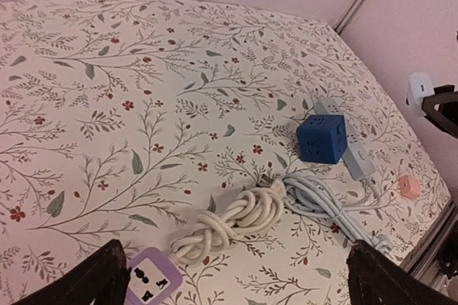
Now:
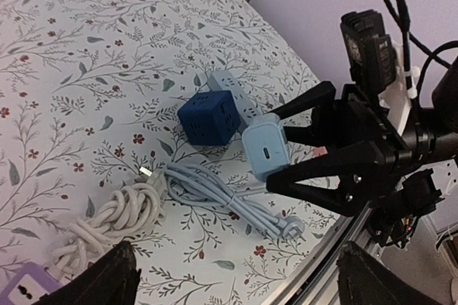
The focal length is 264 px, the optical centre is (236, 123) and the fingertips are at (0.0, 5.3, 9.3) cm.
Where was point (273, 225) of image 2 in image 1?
[369, 240]
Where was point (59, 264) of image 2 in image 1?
[178, 253]
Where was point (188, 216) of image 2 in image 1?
[297, 224]
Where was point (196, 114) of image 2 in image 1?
[315, 133]
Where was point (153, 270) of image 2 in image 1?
[262, 270]
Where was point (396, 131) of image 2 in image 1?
out of view
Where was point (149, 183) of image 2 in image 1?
[272, 189]
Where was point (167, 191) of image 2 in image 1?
[285, 198]
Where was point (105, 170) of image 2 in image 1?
[228, 173]
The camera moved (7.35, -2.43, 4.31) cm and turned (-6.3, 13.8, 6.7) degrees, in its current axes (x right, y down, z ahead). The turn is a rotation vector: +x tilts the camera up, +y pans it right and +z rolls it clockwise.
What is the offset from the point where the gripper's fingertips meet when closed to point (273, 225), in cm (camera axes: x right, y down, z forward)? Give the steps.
Match in image 1: (369, 240)
Lens distortion: too large to triangulate
Depth by eye ≈ 32.9 cm
Right of the camera ≈ 4.8 cm
Down from the camera ≈ 13.4 cm
Offset = (right, down, depth) − fingertips = (4.8, 13.4, 32.9) − (0.0, 5.3, 9.3) = (4.8, 8.1, 23.6) cm
Is that point where the fingertips would close? no
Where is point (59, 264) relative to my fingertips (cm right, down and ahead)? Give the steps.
Match in image 1: (178, 253)
Lens distortion: too large to triangulate
Depth by eye ≈ 19.9 cm
Right of the camera ≈ -17.8 cm
Down from the camera ≈ 14.2 cm
Offset = (right, down, depth) − fingertips = (-17.8, 14.2, 19.9) − (0.0, 5.3, 9.3) = (-17.8, 8.9, 10.6) cm
Is that point where the fingertips would close? no
